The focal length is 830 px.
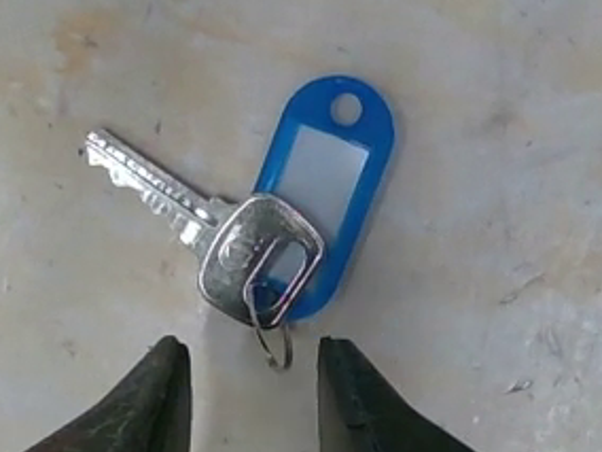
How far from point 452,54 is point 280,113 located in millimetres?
34

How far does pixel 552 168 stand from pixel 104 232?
0.288 ft

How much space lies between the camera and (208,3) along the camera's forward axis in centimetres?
16.1

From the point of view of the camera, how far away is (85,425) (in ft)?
0.34

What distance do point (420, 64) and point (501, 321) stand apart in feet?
0.17

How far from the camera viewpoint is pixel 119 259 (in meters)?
0.17

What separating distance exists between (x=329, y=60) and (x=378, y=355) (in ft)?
0.19

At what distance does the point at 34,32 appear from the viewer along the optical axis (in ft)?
0.54

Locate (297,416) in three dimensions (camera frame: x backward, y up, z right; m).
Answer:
(-0.166, -0.038, -0.001)

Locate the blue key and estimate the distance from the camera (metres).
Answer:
[251, 245], 0.163 metres

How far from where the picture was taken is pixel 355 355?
14.2 centimetres

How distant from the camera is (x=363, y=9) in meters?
0.16

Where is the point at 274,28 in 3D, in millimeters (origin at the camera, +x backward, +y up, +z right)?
(-160, 38, -5)

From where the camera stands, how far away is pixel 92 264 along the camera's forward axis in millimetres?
167

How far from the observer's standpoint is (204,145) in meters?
0.16
